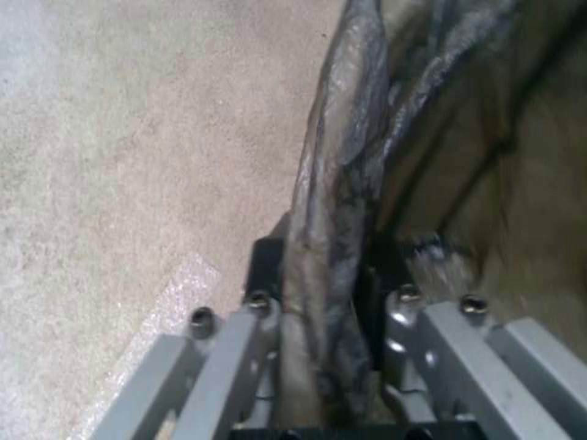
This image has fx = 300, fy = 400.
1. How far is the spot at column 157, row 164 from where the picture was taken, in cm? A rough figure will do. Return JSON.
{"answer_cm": 34}
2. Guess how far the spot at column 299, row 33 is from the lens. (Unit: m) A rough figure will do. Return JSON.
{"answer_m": 0.40}
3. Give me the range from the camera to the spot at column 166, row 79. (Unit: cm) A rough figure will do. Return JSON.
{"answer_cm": 37}
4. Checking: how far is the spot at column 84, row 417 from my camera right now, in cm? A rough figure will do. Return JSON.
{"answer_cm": 27}
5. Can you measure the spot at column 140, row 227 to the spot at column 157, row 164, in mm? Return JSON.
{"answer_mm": 58}
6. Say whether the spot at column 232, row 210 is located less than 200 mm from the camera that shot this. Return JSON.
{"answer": false}
